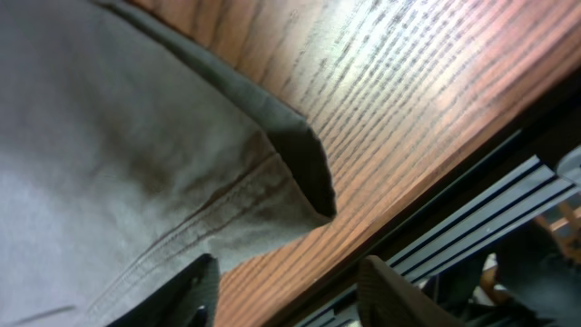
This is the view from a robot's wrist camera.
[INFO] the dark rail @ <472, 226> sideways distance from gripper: Right 10.4 centimetres.
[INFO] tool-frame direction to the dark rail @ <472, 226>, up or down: Down.
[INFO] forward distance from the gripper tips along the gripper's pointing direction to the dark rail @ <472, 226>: 6.4 centimetres.
